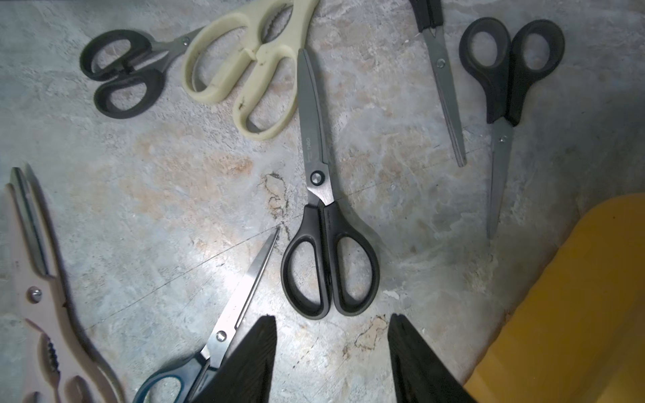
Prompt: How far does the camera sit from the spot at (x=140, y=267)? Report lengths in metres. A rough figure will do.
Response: 0.17 metres.

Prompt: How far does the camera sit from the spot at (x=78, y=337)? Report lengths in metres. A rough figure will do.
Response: 0.17 metres.

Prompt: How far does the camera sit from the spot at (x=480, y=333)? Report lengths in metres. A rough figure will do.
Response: 0.16 metres.

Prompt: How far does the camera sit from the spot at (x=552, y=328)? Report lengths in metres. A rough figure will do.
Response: 0.12 metres.

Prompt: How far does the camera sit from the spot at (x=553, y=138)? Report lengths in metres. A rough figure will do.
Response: 0.16 metres.

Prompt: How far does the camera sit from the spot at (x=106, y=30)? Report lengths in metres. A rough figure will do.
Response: 0.17 metres.

